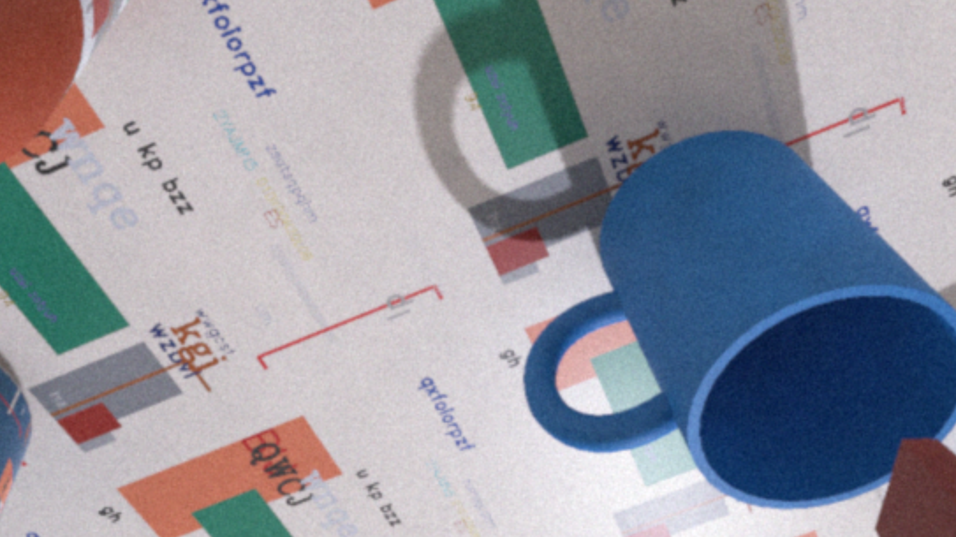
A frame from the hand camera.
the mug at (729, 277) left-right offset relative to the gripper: Right by 0.08m.
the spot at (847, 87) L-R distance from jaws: Right by 0.13m.
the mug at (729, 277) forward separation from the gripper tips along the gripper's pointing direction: 0.11m.
